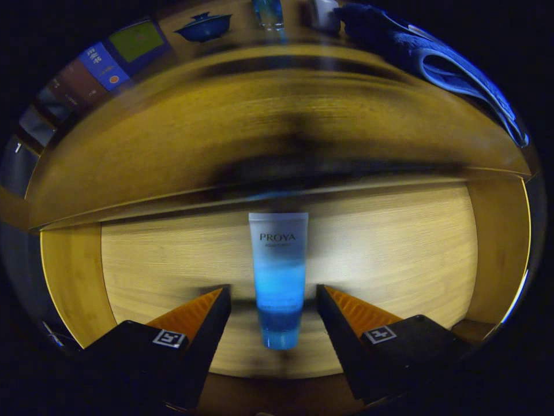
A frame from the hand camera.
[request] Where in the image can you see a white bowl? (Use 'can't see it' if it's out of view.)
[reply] can't see it
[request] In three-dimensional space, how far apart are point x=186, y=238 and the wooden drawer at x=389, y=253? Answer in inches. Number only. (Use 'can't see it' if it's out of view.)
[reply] 7.4
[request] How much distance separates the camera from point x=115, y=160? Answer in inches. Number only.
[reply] 5.9
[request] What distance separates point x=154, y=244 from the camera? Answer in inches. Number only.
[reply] 6.3
